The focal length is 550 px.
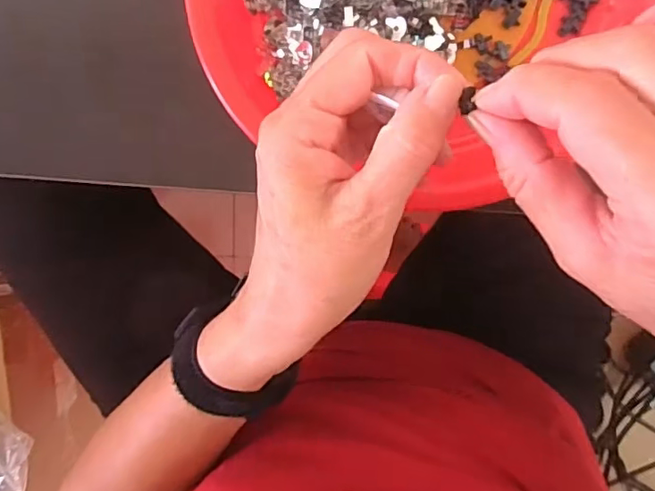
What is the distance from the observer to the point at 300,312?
211 millimetres

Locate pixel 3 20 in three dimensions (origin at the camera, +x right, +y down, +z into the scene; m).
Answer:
(-0.192, -0.132, 0.302)

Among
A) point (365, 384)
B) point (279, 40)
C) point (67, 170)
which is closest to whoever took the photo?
point (279, 40)

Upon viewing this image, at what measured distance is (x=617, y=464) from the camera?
2.138ft

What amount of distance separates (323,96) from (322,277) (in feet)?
0.216

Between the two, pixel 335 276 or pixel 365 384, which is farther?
pixel 365 384

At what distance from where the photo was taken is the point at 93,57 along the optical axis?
309mm

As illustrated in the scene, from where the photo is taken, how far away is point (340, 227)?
19.7cm

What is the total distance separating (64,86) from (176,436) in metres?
0.209

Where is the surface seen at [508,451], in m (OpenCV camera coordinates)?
(0.101, 0.115, 0.334)

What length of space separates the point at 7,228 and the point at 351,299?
272 mm

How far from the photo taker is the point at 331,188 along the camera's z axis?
0.203m

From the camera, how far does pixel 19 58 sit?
0.994ft

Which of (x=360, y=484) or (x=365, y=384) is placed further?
(x=365, y=384)

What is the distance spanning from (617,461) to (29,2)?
712 millimetres

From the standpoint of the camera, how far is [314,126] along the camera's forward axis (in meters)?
0.197

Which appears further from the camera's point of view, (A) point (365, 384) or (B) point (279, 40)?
(A) point (365, 384)

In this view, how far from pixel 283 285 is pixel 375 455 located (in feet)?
0.471

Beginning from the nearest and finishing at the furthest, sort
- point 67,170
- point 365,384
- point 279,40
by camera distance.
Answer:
point 279,40
point 67,170
point 365,384

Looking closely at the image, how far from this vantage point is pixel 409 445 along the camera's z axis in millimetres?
319

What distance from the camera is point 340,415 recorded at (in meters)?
0.331

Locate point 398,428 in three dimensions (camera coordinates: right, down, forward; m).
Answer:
(0.039, 0.102, 0.328)

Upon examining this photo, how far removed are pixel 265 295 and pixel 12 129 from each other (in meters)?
0.211
